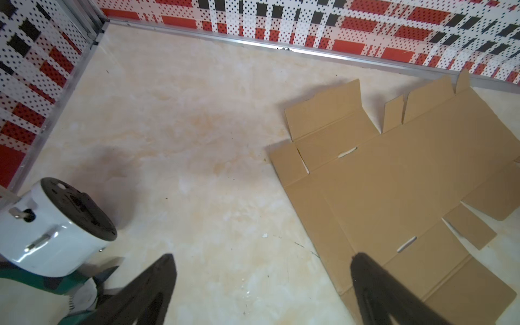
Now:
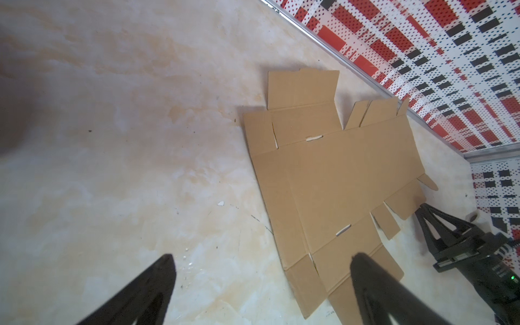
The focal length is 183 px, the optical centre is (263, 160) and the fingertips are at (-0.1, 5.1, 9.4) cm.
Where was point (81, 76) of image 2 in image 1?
[157, 162]
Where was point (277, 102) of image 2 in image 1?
[299, 131]
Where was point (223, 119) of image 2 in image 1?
[254, 162]
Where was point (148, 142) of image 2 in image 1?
[202, 197]
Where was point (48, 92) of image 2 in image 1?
[142, 179]
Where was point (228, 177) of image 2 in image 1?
[267, 210]
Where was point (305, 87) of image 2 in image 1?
[324, 108]
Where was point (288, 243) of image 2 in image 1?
[338, 266]
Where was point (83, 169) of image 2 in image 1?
[166, 226]
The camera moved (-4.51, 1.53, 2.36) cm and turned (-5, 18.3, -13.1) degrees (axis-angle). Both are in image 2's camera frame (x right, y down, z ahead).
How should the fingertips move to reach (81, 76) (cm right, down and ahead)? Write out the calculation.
In image 1: (157, 162)
Lens distortion: small, but non-square pixels can throw off triangulation
Depth ≈ 17.8 cm
Right of the camera ≈ -17.8 cm
Down from the camera ≈ -7.7 cm
From the fingertips = (right, down, depth) − fingertips = (-17.8, -7.7, 17.8) − (-0.1, 5.1, 9.4) = (-17.7, -12.8, 8.4) cm
Between the fingers? no
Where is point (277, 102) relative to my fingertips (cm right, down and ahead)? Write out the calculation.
In image 1: (299, 131)
Lens distortion: small
With the camera's turn undone = (299, 131) rotated by (5, -18.3, 13.1) degrees = (248, 117)
Shift in x = 248 − 277 = -29 px
Pixels from centre = 248 − 263 = -15 px
Depth = (focal length × move right − pixels from centre × move ahead) ÷ shift = (183 × (-4.51) − (-15) × 2.36) ÷ (-29) = (-825.33 − (-35.4)) ÷ (-29) = -789.93 ÷ (-29) = 27.2 cm
Right of the camera ≈ 2.0 cm
Down from the camera ≈ -8.1 cm
From the fingertips = (right, down, depth) − fingertips = (2.0, -8.1, 27.2) − (-0.1, 5.1, 9.4) = (2.1, -13.2, 17.8) cm
Between the fingers? no
